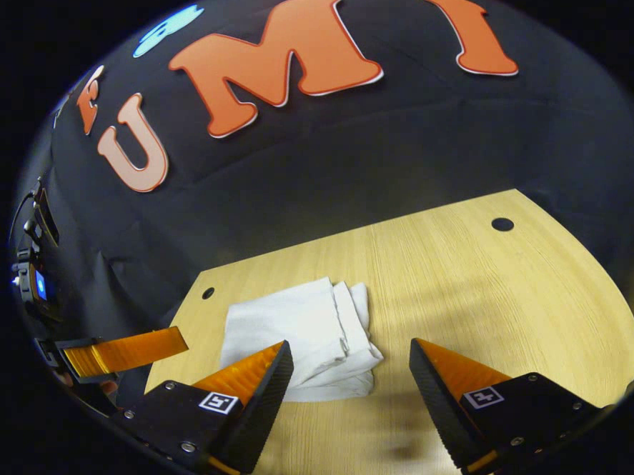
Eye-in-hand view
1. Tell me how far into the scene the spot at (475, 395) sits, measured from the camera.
I'd say 5.4 cm.
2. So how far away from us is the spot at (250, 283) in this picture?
65.0 cm or so.
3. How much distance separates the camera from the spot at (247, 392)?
Close to 8.2 cm.
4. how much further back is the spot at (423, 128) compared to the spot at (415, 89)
Looks like 6.4 cm.
